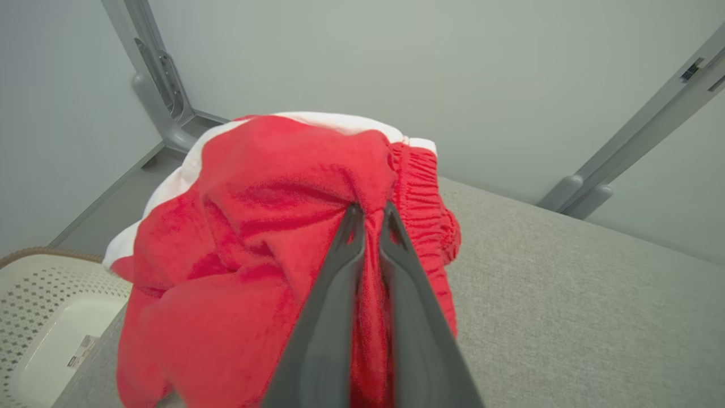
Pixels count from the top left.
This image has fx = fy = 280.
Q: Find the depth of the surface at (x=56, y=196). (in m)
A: 0.469m
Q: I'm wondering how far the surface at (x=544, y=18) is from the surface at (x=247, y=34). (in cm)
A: 52.3cm
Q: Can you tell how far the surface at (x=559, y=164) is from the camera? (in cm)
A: 54.6cm
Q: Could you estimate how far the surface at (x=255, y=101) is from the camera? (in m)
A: 0.666m
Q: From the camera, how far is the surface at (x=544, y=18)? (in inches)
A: 15.4in
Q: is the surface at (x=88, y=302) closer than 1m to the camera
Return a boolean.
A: True
